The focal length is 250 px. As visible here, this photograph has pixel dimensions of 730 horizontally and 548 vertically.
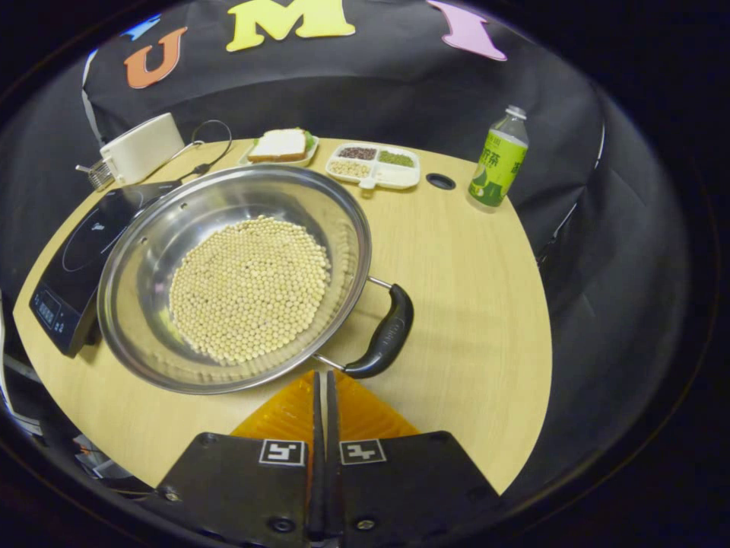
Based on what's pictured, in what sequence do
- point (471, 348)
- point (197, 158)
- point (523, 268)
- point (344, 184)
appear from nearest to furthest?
point (471, 348)
point (523, 268)
point (344, 184)
point (197, 158)

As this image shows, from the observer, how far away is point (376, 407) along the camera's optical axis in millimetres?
102

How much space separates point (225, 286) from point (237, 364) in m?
0.09

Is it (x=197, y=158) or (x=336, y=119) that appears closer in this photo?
(x=197, y=158)

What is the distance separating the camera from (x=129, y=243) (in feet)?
0.56

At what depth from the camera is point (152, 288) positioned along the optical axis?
18.6cm

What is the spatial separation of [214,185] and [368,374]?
0.27 meters

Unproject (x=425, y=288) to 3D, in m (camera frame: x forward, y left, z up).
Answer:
(0.262, -0.067, -0.017)

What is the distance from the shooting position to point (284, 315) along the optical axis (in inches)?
7.83

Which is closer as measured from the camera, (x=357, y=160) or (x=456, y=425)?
(x=456, y=425)

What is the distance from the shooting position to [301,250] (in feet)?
0.78

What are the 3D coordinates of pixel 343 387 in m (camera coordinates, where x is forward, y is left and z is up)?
(0.122, 0.010, -0.071)

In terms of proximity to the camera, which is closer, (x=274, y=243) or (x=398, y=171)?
(x=274, y=243)

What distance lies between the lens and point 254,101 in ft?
1.55

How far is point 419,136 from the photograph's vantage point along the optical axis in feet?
1.83

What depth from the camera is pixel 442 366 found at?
0.681 feet

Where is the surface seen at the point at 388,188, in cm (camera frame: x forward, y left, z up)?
(37.8, -4.4, 15.8)

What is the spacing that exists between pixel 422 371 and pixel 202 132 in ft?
2.88

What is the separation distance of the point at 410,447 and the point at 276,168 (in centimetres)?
28.4

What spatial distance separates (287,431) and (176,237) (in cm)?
26.8

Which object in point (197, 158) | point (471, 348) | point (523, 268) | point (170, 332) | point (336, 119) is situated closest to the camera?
point (170, 332)

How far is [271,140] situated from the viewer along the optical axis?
15.95 inches

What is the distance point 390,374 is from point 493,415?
121mm
